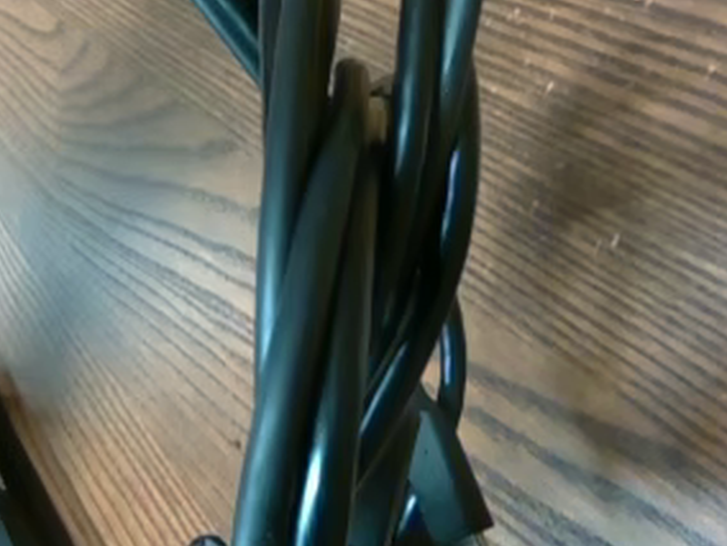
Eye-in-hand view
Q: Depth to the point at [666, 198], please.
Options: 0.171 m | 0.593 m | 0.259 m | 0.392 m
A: 0.171 m
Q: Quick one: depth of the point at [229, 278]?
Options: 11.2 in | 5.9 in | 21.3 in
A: 11.2 in
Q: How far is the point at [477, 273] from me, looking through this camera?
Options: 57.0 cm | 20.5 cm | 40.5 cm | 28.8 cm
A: 20.5 cm
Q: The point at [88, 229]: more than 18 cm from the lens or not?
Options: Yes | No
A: Yes
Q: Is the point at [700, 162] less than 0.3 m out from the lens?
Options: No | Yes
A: Yes
